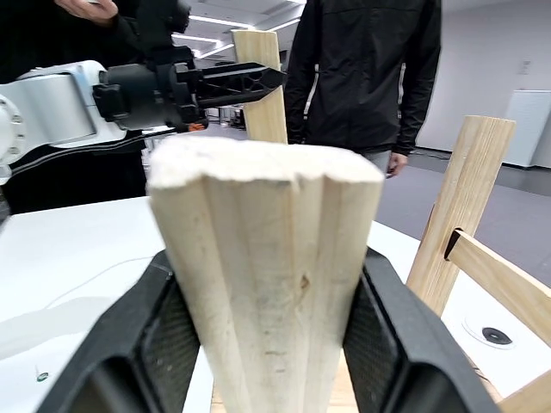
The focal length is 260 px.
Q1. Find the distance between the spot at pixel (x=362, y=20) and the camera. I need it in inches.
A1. 32.9 in

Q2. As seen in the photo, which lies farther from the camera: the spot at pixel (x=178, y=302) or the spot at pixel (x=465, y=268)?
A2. the spot at pixel (x=465, y=268)

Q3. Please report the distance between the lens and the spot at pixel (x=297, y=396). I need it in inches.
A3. 3.5 in

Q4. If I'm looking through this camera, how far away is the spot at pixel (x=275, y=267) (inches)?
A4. 2.4 in

